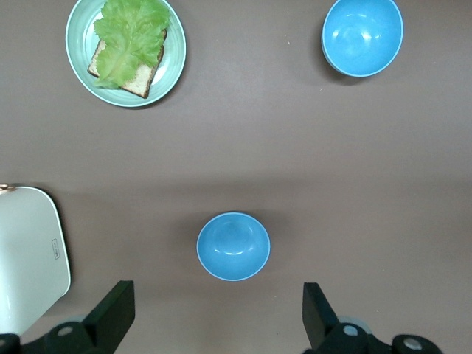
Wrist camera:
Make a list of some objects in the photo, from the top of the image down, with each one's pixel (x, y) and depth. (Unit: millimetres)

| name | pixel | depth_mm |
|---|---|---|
| green lettuce leaf | [131, 30] | 469 |
| blue bowl | [360, 37] | 503 |
| light green plate | [82, 41] | 486 |
| bread slice | [140, 85] | 497 |
| blue bowl | [232, 245] | 567 |

